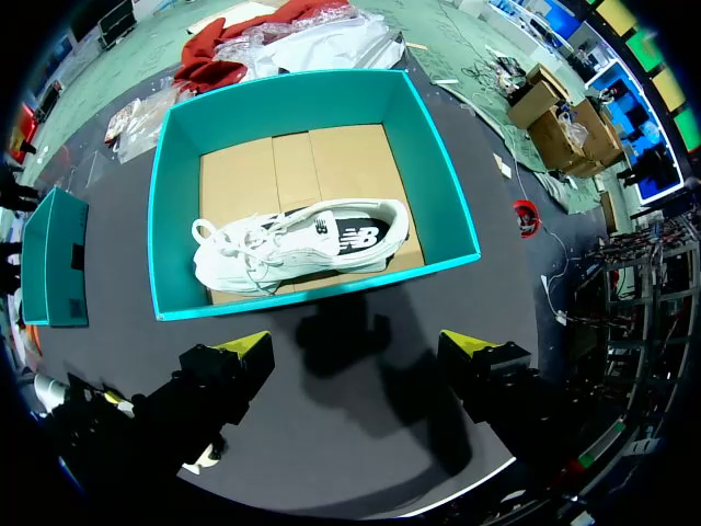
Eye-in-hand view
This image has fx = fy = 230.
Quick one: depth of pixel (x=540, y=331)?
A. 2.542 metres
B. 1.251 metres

B

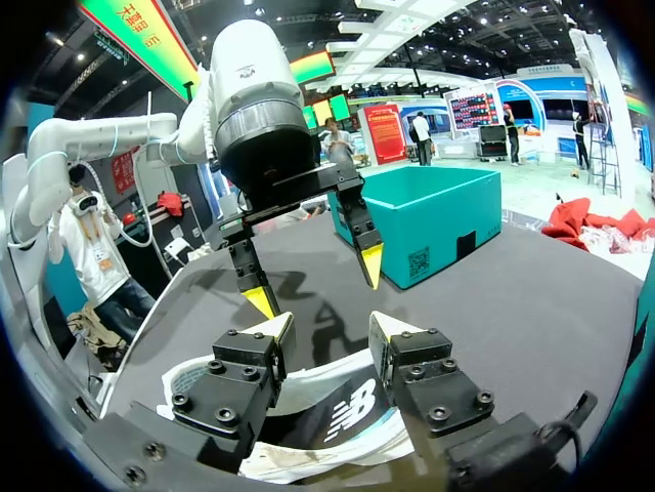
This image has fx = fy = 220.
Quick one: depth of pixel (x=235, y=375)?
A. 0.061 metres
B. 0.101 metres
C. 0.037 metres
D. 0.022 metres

A

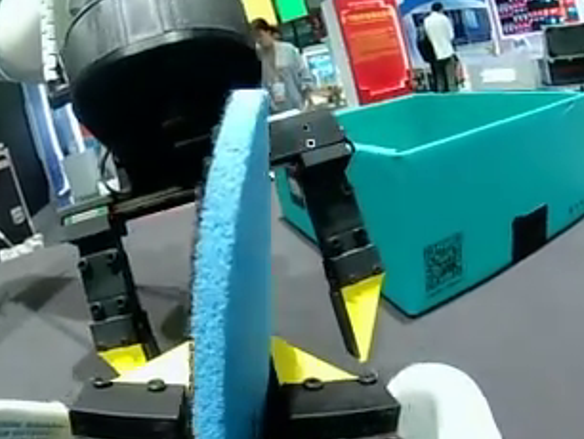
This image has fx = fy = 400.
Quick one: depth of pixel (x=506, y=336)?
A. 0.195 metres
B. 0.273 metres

B

